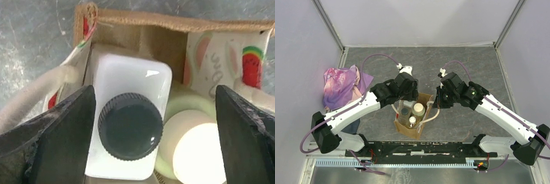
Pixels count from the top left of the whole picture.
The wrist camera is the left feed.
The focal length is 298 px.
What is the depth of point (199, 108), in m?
0.227
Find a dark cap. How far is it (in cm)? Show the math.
Location: (130, 126)
Edges: (123, 93), (137, 160)
Size in the image = sqrt((137 - 123)**2 + (160 - 93)**2) = 68 px
True size ~ 3.7 cm
Depth = focal length * true size / size in the image = 298 * 3.7 / 68 = 16.2 cm
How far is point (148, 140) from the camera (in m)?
0.162
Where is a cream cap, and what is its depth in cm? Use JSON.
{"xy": [193, 156], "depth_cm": 19.2}
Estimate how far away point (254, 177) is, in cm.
8.9
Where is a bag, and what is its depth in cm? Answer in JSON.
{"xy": [176, 20], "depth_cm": 20.5}
